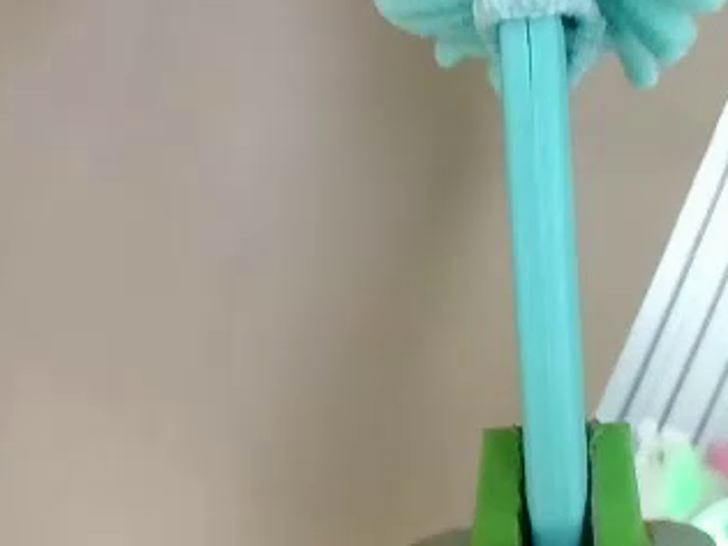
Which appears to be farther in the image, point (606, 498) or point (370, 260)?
point (370, 260)

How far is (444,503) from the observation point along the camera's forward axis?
15.68 inches

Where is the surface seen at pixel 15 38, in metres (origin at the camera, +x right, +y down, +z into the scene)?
(-0.168, -0.107, 0.365)

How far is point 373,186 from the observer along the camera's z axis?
378 millimetres

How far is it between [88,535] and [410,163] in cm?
24.3

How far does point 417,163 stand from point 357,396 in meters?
0.112

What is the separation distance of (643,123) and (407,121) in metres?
0.113

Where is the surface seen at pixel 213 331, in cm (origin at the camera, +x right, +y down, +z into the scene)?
(-7.0, 2.7, 38.5)

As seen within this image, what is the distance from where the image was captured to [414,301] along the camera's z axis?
15.19 inches

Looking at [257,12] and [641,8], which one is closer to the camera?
[641,8]

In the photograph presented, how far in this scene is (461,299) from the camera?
38.6cm

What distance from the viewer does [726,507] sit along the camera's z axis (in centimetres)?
53.6

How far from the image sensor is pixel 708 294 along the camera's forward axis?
21.07 inches

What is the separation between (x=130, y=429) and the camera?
0.389m

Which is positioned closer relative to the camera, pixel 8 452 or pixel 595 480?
pixel 595 480

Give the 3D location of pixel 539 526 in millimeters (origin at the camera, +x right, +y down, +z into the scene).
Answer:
(26, 38, 121)

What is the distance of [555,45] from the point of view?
111 millimetres

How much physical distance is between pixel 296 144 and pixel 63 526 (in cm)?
22.2

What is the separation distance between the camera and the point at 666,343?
538 mm

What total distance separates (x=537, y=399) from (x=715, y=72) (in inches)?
12.55

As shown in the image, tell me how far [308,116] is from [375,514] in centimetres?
19.1
